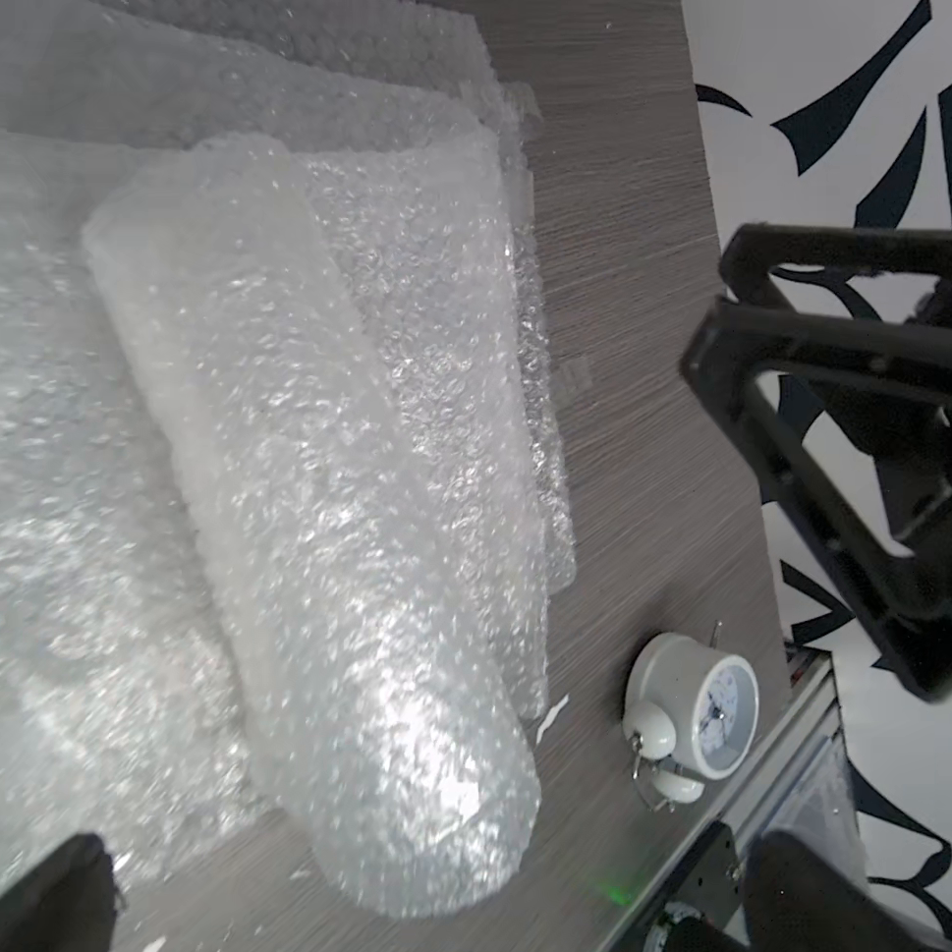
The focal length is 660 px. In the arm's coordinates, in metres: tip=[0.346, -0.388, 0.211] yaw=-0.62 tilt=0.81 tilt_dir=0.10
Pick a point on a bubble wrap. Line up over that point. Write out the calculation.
Bubble wrap: pixel (355, 549)
Going straight down, the gripper lands at: (101, 661)
Gap right in the image: about 0.060 m
Gap up in the image: about 0.039 m
Image right, in the arm's axes = (cos(yaw), sin(yaw)) = (cos(-0.62), sin(-0.62)) = (0.814, -0.581)
Image up, in the arm's axes = (-sin(yaw), cos(yaw)) = (0.581, 0.814)
Move = gap right * image right + gap up * image up = 0.060 * (0.814, -0.581) + 0.039 * (0.581, 0.814) = (0.071, -0.003) m
New position = tip + move = (0.346, -0.388) + (0.071, -0.003) = (0.417, -0.391) m
Length of the move = sqrt(0.071^2 + (-0.003)^2) = 0.071 m
Lined up before the move (within 0.02 m)? 0.071 >= 0.02, so no
